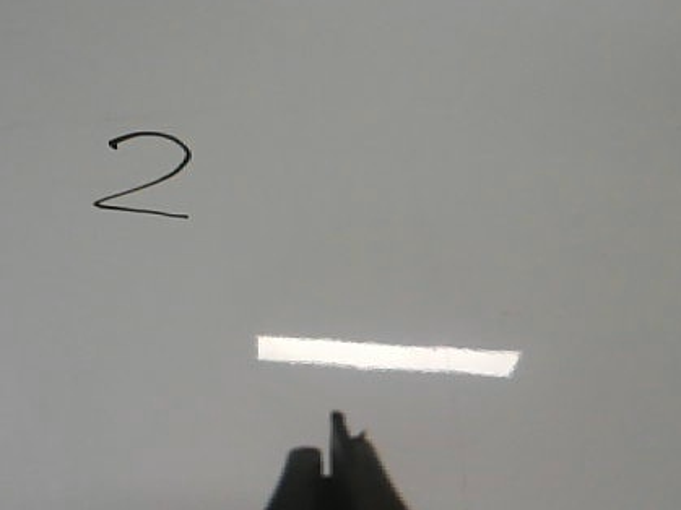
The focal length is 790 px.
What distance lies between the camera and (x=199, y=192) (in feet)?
1.276

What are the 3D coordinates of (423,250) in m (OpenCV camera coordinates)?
(0.040, -0.002, 0.380)

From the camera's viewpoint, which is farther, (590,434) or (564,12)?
(564,12)

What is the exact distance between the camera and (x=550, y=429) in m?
0.362

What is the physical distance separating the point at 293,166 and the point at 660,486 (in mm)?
225

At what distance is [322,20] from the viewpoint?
0.410 m

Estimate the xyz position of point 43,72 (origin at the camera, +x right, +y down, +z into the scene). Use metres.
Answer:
(-0.150, -0.092, 0.406)

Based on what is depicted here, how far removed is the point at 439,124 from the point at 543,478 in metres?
0.175

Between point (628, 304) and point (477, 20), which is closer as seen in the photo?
point (628, 304)

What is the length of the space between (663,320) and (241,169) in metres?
0.212

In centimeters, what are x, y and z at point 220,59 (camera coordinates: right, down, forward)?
(-6.1, -9.8, 40.5)

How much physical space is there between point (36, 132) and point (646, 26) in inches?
12.15

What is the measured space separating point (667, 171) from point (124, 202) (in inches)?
10.35

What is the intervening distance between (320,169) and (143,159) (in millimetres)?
87

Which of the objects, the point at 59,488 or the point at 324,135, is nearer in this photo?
the point at 59,488

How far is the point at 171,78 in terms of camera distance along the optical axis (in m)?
0.403

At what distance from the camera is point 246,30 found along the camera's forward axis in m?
0.409

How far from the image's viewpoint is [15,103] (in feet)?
1.318

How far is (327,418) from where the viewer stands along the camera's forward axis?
364 mm

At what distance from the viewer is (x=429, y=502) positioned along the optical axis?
35.6 centimetres

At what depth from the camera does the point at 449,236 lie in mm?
382
